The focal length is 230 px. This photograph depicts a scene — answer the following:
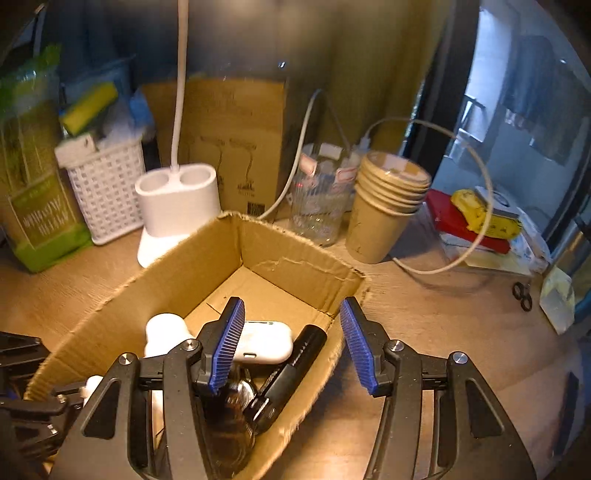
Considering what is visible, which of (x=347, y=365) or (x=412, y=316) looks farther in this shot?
(x=412, y=316)

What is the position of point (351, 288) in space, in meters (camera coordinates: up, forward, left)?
(-0.036, 0.167, -0.045)

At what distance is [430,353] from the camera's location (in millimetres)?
175

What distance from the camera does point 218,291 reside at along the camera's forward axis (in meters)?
0.20

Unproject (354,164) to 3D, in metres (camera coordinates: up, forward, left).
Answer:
(0.075, 0.207, -0.060)

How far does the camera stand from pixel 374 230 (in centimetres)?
21.9

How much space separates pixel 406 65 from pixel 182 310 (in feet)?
1.31

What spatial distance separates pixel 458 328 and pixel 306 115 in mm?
290

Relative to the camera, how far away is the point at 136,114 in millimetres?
194

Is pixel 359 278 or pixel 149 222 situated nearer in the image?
pixel 359 278

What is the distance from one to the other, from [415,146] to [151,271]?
50.9 centimetres

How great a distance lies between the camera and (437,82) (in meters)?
0.29

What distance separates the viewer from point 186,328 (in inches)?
5.67

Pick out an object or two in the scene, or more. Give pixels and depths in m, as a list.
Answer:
- earbud case (264, 341): 0.138 m
- cardboard box (284, 266): 0.195 m

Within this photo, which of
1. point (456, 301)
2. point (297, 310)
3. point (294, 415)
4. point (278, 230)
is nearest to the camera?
point (294, 415)

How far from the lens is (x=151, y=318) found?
14.3 centimetres

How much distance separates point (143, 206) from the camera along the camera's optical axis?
7.83 inches

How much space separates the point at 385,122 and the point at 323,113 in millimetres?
97
